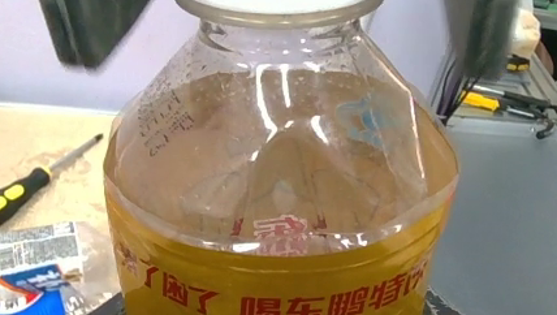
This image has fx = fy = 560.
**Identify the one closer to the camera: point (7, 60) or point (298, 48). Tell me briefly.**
Between point (298, 48) and point (7, 60), the nearer to the camera turns out to be point (298, 48).

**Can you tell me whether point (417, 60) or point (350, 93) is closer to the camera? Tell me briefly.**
Looking at point (417, 60) and point (350, 93), the camera sits closer to point (350, 93).

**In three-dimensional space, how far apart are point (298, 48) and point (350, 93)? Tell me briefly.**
Point (298, 48) and point (350, 93) are 1.1 cm apart.

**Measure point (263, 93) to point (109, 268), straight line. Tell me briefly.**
The real-world distance between point (263, 93) and point (109, 268) is approximately 47.8 cm.

